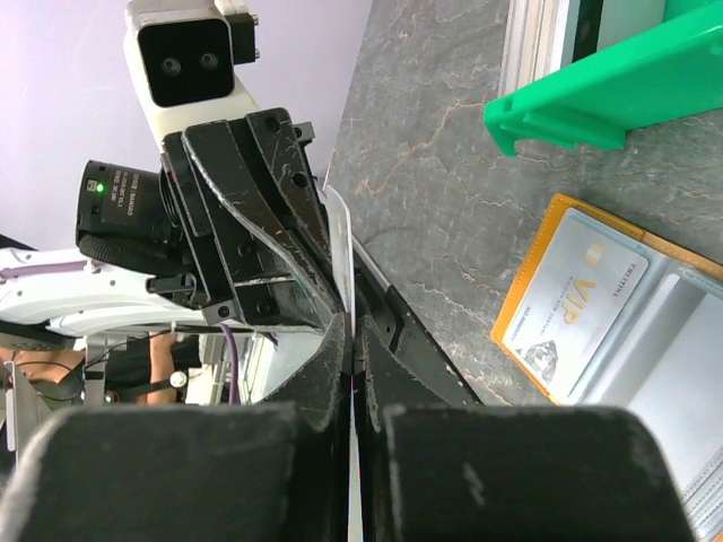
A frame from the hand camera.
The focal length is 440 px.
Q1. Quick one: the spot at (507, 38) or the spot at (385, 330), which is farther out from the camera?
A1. the spot at (385, 330)

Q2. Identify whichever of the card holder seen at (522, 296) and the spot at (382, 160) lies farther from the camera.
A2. the spot at (382, 160)

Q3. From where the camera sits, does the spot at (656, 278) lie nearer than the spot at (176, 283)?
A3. yes

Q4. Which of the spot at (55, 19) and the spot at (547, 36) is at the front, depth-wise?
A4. the spot at (547, 36)

